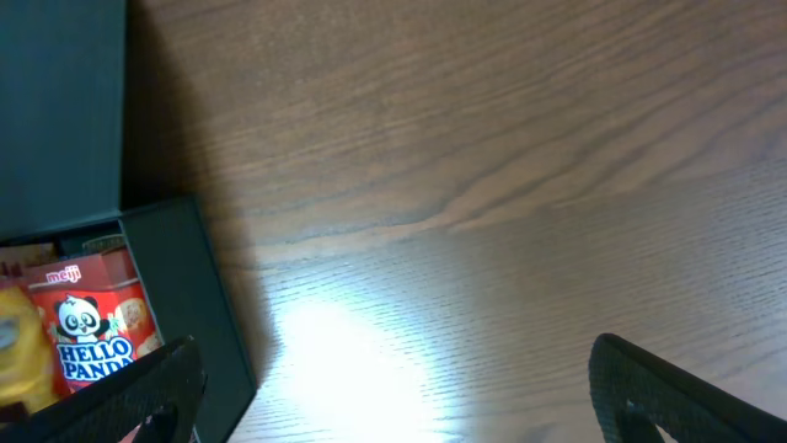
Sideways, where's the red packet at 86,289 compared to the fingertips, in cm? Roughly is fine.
18 cm to the left.
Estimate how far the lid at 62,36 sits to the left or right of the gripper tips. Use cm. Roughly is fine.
23 cm to the left.
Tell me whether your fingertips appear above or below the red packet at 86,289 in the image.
Below.
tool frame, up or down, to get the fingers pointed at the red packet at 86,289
Down.
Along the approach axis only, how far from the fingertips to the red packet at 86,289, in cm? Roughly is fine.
13 cm.
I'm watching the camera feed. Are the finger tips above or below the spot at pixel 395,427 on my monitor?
Above.
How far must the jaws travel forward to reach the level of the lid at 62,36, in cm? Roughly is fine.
22 cm.
